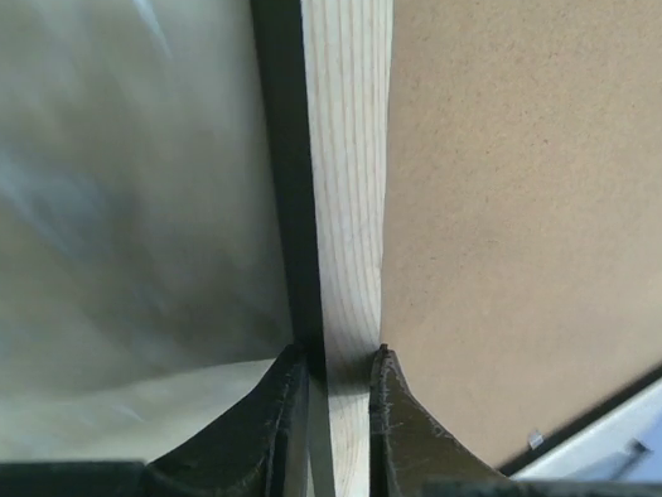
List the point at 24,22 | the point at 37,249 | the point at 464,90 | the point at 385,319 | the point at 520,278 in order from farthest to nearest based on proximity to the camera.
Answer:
1. the point at 520,278
2. the point at 385,319
3. the point at 464,90
4. the point at 37,249
5. the point at 24,22

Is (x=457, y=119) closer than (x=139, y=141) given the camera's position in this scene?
No

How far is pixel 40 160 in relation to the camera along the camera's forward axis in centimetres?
9.2

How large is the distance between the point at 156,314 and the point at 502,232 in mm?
105

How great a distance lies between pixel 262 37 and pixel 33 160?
43 mm

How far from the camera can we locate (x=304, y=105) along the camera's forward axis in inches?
3.98

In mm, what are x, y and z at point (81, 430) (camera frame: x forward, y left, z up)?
(132, 59, -44)

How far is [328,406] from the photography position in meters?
0.15

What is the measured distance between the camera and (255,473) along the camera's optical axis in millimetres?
67

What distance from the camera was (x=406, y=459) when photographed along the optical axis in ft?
0.24

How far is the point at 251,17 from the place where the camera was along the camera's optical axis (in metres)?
0.10

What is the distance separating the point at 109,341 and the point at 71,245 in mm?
27

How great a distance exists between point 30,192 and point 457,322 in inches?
5.28

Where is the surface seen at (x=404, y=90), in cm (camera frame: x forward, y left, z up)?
(11.8, -1.6, 3.4)

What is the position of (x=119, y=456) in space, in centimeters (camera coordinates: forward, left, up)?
(14.4, 5.5, -5.4)

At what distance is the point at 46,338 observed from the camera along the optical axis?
11.3 cm

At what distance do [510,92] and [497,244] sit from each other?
5.3 centimetres

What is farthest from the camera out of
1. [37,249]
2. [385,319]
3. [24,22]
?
[385,319]

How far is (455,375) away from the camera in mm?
203

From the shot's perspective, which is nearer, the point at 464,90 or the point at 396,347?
the point at 464,90

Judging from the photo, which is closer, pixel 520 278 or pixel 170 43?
pixel 170 43

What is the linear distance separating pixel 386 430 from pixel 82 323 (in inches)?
2.66

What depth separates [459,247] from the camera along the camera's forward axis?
162 mm
